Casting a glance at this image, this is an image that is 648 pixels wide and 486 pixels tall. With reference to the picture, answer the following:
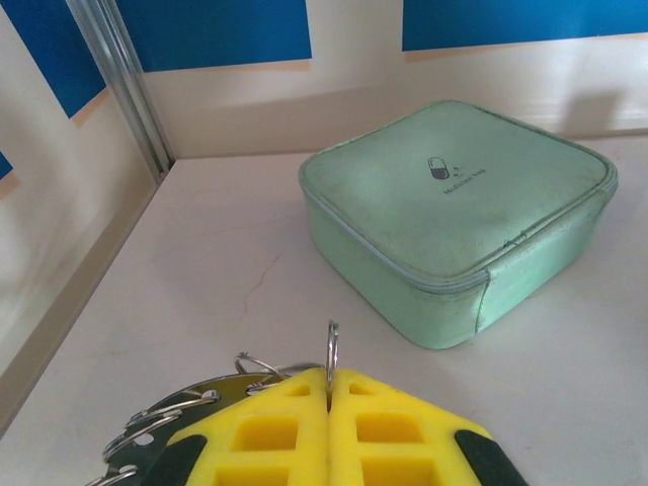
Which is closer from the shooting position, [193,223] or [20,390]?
[20,390]

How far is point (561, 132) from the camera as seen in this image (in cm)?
59.7

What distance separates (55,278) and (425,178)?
430mm

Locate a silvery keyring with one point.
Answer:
(332,349)

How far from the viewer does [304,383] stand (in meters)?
0.083

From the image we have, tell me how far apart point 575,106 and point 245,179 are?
0.489 metres

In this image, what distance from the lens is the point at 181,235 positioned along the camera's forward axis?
0.501m

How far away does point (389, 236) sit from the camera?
332 millimetres

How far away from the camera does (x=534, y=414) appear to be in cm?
30.2

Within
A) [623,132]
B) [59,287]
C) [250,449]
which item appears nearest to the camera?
[250,449]

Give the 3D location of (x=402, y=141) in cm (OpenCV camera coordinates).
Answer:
(8.6, -11.1, 43.7)

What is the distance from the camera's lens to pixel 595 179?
1.177 ft

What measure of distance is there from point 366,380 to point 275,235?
1.330ft

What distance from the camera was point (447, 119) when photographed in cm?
46.0

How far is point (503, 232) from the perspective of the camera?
1.062 ft

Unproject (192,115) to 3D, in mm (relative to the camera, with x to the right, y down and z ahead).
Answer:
(-206, -198, 621)

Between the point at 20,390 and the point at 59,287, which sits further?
the point at 59,287

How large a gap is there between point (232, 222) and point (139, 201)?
193 mm
